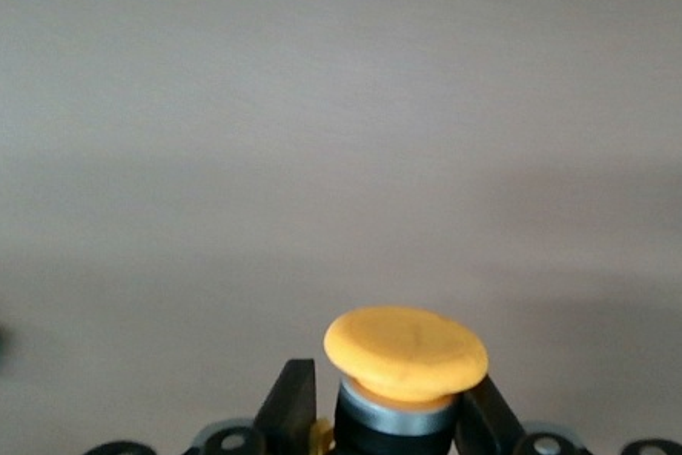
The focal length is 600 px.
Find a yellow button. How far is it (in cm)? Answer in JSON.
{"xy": [404, 381], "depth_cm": 12.5}
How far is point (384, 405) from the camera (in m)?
0.125
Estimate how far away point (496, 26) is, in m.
0.263
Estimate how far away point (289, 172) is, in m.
0.288
